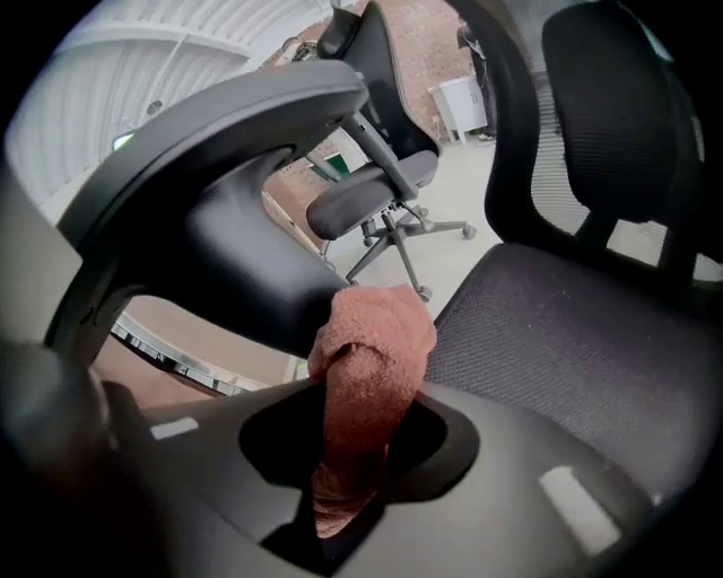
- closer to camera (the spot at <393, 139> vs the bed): No bed in view
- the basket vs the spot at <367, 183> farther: No basket in this image
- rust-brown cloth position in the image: <379, 329>
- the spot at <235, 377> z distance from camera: 16 inches
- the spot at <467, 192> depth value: 37 inches
